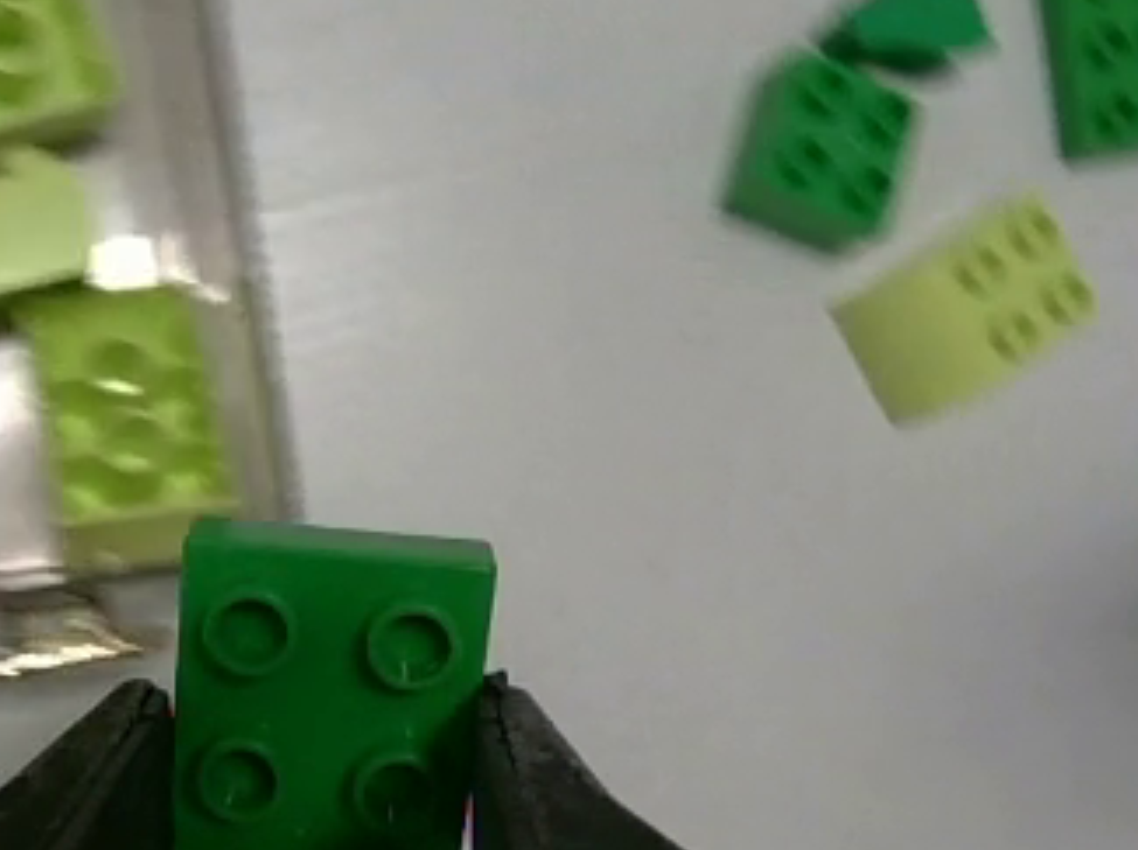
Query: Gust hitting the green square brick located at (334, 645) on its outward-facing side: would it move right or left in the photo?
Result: right
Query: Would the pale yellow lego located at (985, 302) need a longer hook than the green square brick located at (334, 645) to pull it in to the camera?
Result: yes
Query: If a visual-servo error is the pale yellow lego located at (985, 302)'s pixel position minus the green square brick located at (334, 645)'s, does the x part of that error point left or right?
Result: right
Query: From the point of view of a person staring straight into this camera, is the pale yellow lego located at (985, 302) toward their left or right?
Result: left
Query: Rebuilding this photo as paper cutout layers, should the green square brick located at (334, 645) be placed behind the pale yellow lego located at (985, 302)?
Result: no
